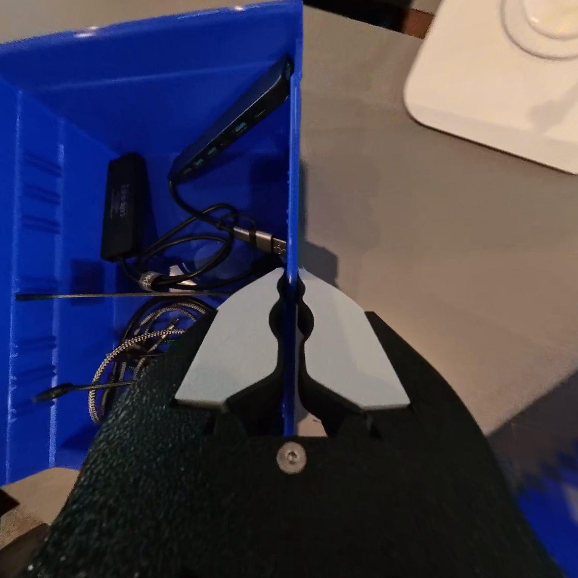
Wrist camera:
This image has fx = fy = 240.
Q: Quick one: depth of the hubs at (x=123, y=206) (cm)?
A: 21.5 centimeters
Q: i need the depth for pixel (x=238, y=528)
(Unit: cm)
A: 4.1 centimeters
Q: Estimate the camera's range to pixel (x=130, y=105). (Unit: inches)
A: 7.1 inches
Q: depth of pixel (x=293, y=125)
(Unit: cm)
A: 12.2 centimeters
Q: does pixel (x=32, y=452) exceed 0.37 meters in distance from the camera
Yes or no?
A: no
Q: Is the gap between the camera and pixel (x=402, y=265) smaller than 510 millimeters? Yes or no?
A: yes
